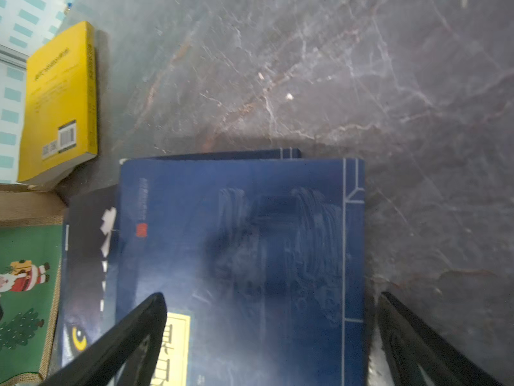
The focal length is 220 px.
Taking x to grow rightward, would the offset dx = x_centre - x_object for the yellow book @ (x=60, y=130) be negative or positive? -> positive
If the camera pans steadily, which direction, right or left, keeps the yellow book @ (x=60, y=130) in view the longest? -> left
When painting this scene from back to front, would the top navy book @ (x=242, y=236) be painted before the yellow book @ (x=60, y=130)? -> no
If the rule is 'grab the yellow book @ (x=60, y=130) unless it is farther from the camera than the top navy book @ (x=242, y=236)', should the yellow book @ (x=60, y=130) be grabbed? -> no
